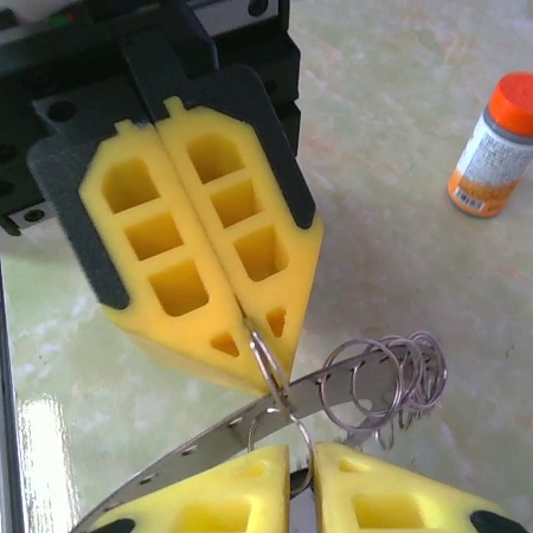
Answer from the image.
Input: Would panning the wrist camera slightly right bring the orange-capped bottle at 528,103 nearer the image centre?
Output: Yes
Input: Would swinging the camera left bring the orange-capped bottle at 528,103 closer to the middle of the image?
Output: No
